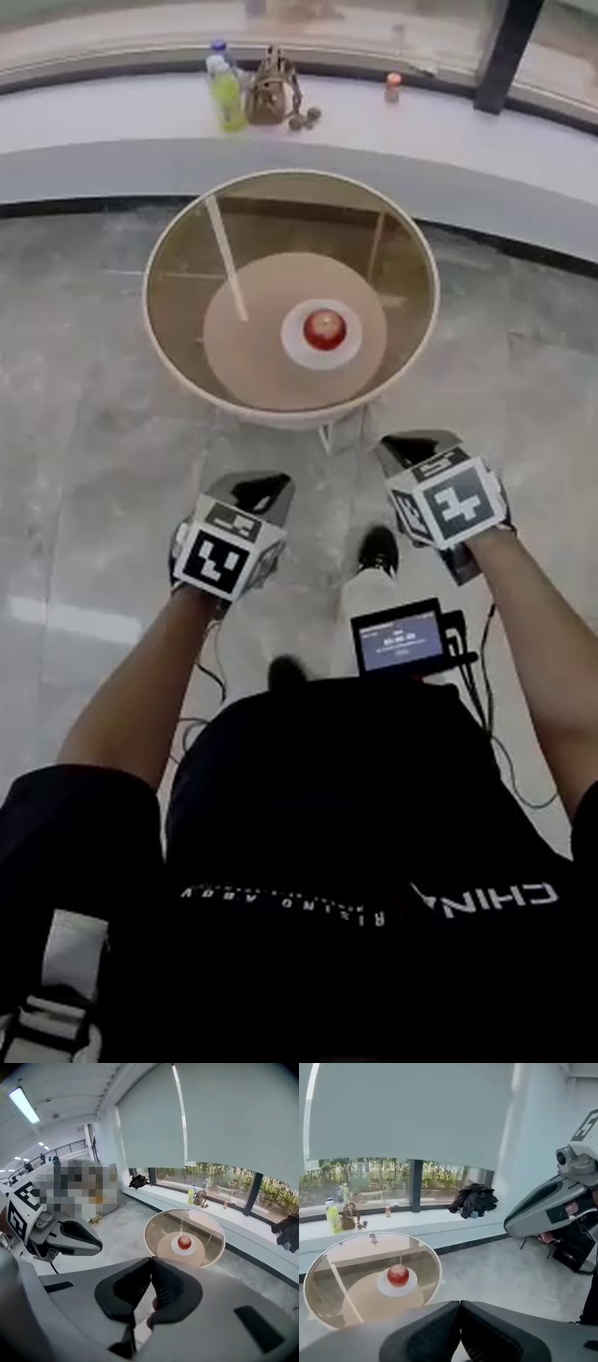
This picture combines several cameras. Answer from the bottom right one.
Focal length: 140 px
In the depth comparison of the apple at column 398, row 1273 and pixel column 378, row 1136, the closer one is the apple at column 398, row 1273.
The photo places pixel column 482, row 1160 at a depth of 159 cm.
In this photo, of pixel column 415, row 1122 and pixel column 487, row 1122, the more distant one is pixel column 487, row 1122.
Measured point to point, pixel column 487, row 1122 and the apple at column 398, row 1273 are 170 cm apart.
Measured from the camera, pixel column 376, row 1259 is 75 cm away.
Judging by eye, pixel column 461, row 1138 is 138 cm from the camera.
Pixel column 373, row 1212 appears at a camera distance of 127 cm.
